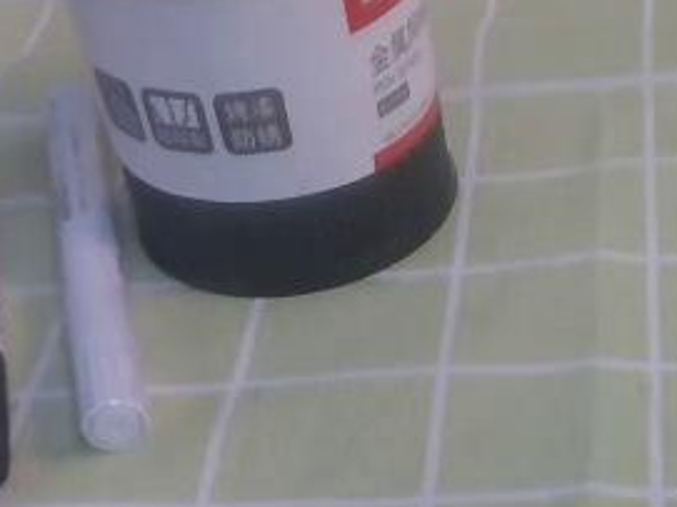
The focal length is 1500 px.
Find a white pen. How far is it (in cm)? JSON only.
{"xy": [96, 285], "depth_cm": 35.4}
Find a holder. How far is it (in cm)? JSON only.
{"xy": [253, 73], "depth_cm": 32.6}
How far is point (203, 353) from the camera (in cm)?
35.0
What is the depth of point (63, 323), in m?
0.362
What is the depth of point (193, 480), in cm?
31.9
